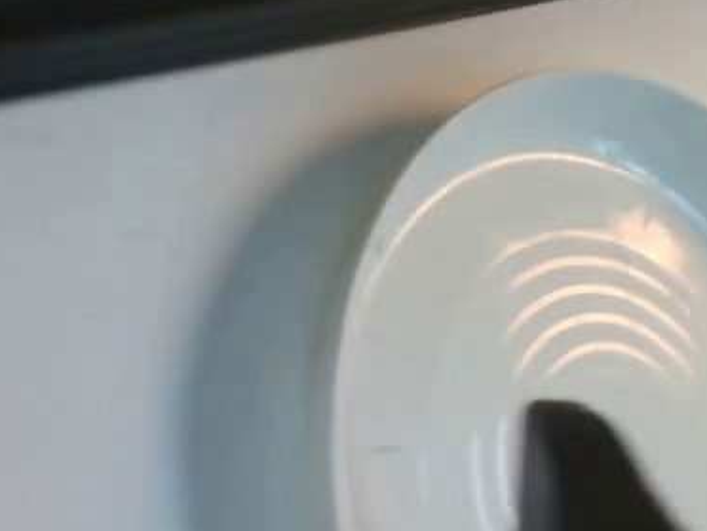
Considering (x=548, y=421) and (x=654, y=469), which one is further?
(x=654, y=469)

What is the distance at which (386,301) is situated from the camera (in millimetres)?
229

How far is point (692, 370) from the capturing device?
271 millimetres

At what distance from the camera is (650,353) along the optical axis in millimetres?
265

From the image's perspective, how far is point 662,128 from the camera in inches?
10.44

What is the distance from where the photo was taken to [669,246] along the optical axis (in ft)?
0.900

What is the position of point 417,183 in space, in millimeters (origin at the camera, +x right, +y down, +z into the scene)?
(13, -17, 234)

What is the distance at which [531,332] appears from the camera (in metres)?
0.249

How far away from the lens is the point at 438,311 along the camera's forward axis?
0.237m

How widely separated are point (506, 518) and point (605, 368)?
44 mm

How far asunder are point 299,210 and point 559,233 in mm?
66

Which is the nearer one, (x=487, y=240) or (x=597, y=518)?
(x=597, y=518)

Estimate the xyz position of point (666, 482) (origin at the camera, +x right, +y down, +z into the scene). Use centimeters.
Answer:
(6.8, 4.7, 25.8)

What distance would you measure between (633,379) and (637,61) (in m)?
0.076

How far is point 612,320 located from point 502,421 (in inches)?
1.58

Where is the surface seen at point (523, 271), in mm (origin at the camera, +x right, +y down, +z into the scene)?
(37, 1, 252)

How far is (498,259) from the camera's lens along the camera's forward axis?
24.9 centimetres

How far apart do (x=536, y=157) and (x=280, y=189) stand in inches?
2.51

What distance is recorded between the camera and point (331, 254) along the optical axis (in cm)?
22.5

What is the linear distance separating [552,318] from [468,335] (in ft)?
0.074
